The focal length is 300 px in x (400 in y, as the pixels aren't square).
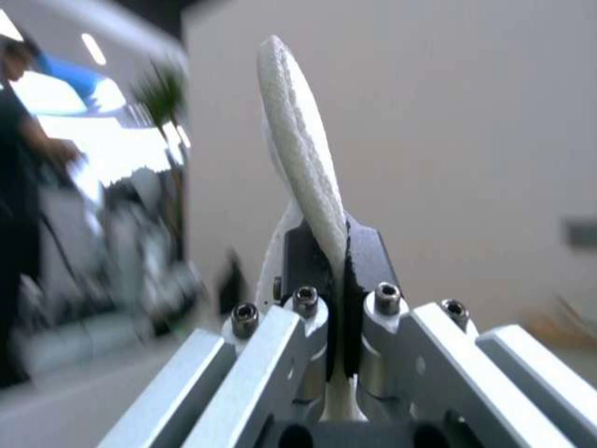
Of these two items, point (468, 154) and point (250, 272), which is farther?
point (250, 272)

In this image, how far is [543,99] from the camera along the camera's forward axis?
1306 millimetres

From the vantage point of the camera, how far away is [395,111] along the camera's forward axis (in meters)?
1.63

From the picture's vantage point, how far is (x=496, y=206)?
1405 millimetres

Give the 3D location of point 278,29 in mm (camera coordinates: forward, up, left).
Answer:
(1984, 959, 134)

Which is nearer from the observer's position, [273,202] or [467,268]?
[467,268]

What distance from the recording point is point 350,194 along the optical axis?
1752 millimetres

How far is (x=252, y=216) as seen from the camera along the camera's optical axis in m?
2.14

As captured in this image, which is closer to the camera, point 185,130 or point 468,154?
point 468,154

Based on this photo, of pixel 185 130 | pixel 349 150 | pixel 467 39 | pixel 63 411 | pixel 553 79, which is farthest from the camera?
pixel 185 130

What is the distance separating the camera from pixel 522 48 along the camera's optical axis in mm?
1338

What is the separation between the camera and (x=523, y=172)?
1349 mm

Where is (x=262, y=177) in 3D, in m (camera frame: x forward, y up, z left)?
(2.095, 0.243, 0.252)

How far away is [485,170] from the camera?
1.42m

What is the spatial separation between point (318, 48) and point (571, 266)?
4.989ft

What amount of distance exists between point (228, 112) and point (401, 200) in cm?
135.1

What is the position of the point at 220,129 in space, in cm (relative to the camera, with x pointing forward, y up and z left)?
(230.4, 54.4, 59.4)

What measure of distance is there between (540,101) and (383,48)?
754 mm

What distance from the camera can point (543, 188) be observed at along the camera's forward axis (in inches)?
51.73

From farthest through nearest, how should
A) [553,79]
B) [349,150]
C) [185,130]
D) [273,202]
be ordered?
[185,130] > [273,202] > [349,150] > [553,79]

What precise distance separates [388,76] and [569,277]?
3.541ft

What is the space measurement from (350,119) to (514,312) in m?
1.09
